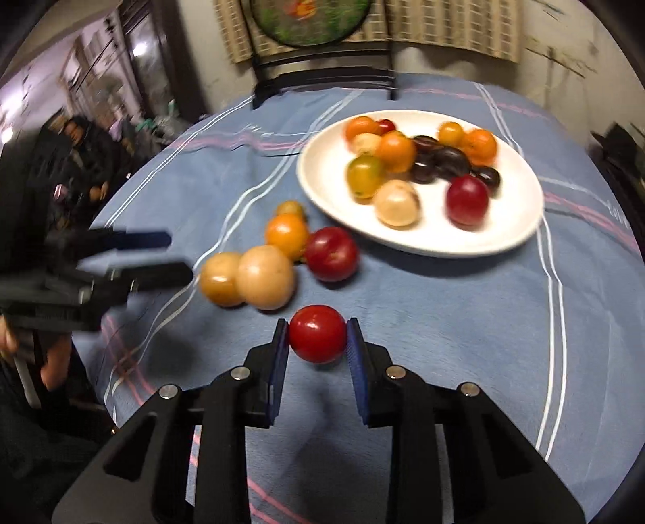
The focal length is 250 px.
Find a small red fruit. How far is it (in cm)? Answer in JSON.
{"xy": [318, 333], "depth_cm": 10.9}
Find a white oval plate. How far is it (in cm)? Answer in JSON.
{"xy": [331, 189], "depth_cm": 23.1}
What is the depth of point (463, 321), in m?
0.143
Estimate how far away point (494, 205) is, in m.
0.192
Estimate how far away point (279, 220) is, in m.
0.191
